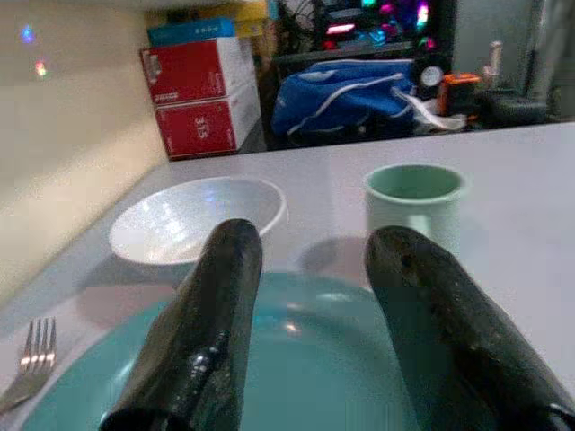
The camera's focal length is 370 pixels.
Between point (x=91, y=150) and the blue bag at pixel (x=345, y=94), the one closer to the camera is point (x=91, y=150).
Between point (x=83, y=235) and point (x=153, y=74), the one closer to the camera is point (x=83, y=235).
Between point (x=225, y=259) and point (x=54, y=171), the one closer to the camera is point (x=225, y=259).
Between point (x=10, y=244) and point (x=416, y=208), the one closer to the camera is point (x=416, y=208).
Straight-line distance, point (x=10, y=244) to the blue bag at pixel (x=345, y=94): 59 centimeters.
Going straight from point (x=91, y=150) to point (x=83, y=235) covers 14 centimeters.
In the real scene, point (x=225, y=259) and point (x=54, y=171) are separated by 47 centimeters, point to point.
